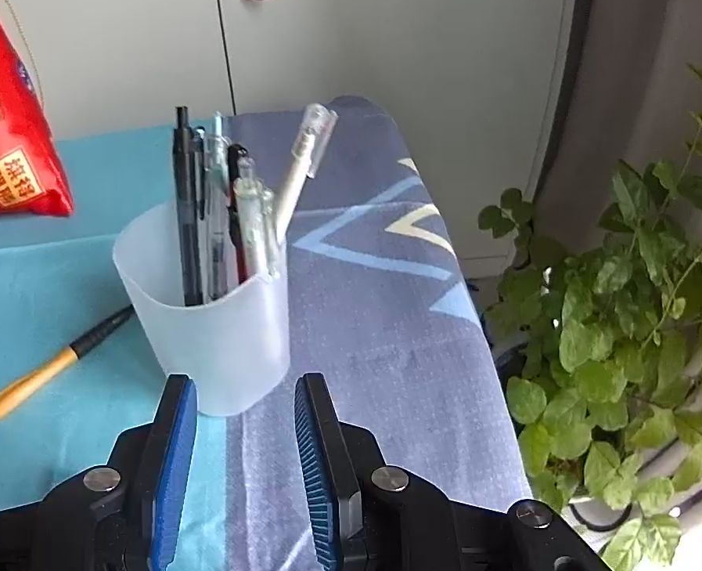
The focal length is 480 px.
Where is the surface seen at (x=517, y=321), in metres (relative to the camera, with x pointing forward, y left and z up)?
(0.586, -0.213, -0.046)

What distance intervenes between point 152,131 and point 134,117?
9.56 inches

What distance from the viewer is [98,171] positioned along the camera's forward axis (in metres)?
0.39

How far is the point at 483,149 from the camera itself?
2.604 ft

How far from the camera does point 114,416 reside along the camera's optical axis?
238 millimetres

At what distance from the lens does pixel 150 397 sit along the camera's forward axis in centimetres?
24.8

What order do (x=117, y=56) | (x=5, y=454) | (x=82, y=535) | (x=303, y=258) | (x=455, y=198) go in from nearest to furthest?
(x=82, y=535), (x=5, y=454), (x=303, y=258), (x=117, y=56), (x=455, y=198)

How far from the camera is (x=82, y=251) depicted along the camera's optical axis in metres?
0.32

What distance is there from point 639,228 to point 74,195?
51.1 cm

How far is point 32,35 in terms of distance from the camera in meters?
0.50

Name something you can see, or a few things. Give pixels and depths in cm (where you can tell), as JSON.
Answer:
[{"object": "orange pen", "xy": [57, 366], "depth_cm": 24.8}, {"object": "leafy plant", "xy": [683, 276]}, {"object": "frosted pen cup", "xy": [214, 323], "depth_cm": 18.5}]

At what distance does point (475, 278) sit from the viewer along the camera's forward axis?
103.5cm

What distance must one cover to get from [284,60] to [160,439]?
0.64 meters

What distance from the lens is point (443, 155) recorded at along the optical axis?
2.591ft

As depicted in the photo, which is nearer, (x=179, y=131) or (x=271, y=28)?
(x=179, y=131)

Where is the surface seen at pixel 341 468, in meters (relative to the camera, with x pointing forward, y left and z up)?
(0.083, 0.001, -0.033)

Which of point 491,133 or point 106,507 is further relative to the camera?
point 491,133
